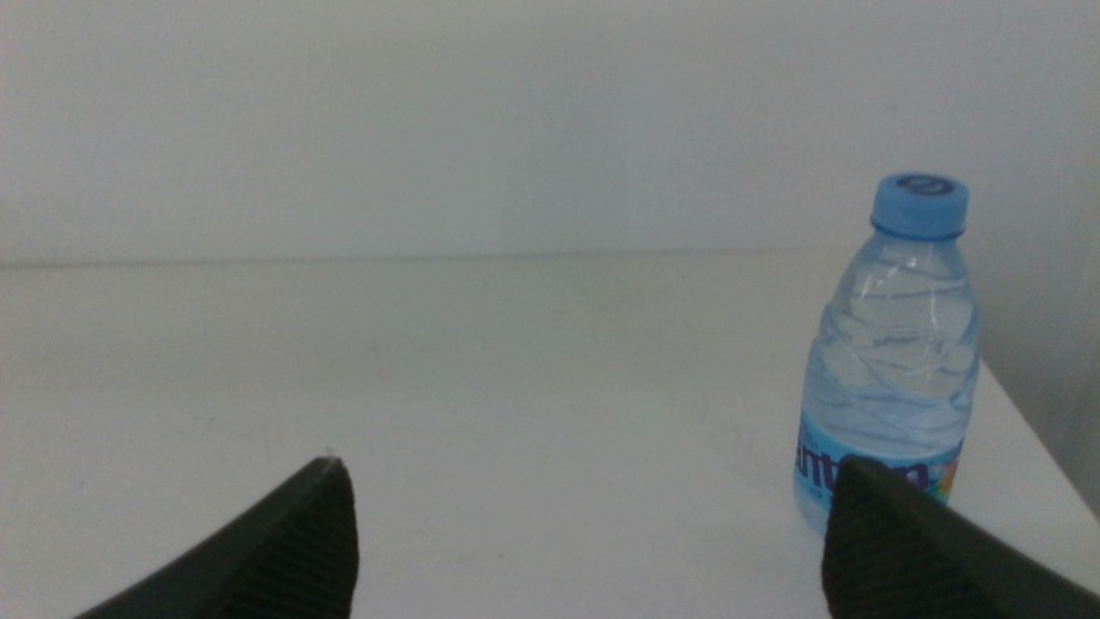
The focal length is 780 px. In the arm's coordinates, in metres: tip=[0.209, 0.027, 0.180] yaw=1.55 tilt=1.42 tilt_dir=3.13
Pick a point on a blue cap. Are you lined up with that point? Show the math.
Blue cap: at (922, 203)
Going straight down, the gripper lands: below the picture
Error right in the picture ≈ 0.122 m
Error up in the picture ≈ 0.166 m
Picture right, in the arm's axes = (cos(yaw), sin(yaw)) = (cos(1.55), sin(1.55)) = (0.021, 1.000)
Picture up, in the arm's axes = (-sin(yaw), cos(yaw)) = (-1.000, 0.021)
Move = error right × picture right + error up × picture up = 0.122 × (0.021, 1.000) + 0.166 × (-1.000, 0.021) = (-0.163, 0.125) m
New position = tip + move = (0.209, 0.027) + (-0.163, 0.125) = (0.046, 0.152) m
Distance to move = √((-0.163)² + 0.125²) = 0.205 m
Lined up (within 0.02 m)? 0.205 ≥ 0.02, so no
